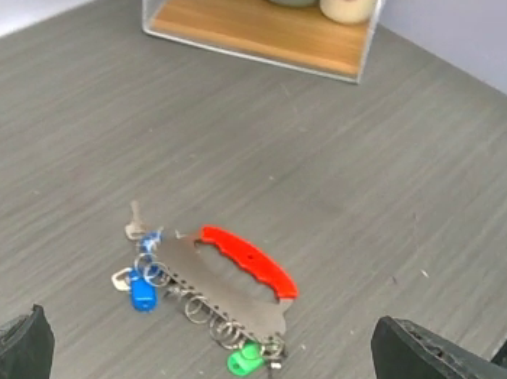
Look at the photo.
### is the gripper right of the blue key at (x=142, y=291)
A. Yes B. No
A

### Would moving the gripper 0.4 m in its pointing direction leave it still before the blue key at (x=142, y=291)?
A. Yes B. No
B

